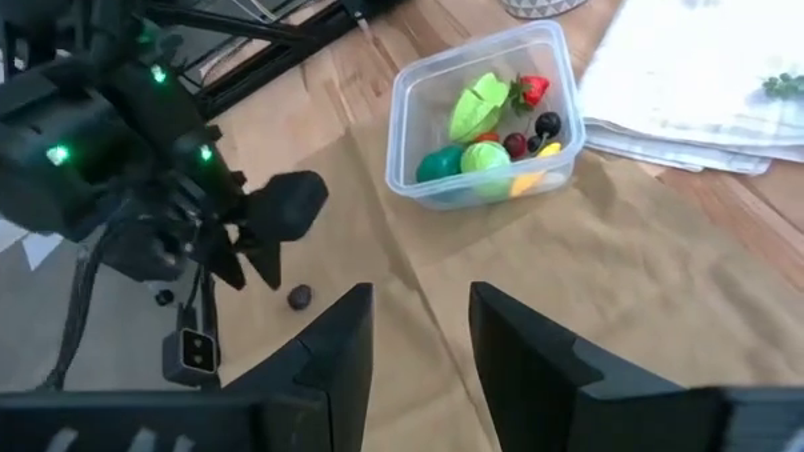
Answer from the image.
If a spotlight crossed the photo starting at the right edge, would it light the white checked cloth located at column 680, row 112 after or before lighting the centre?
=> Before
Turning the camera which way, right or left, would succeed in moving the white checked cloth located at column 680, row 112 toward the centre of the frame?
=> Right
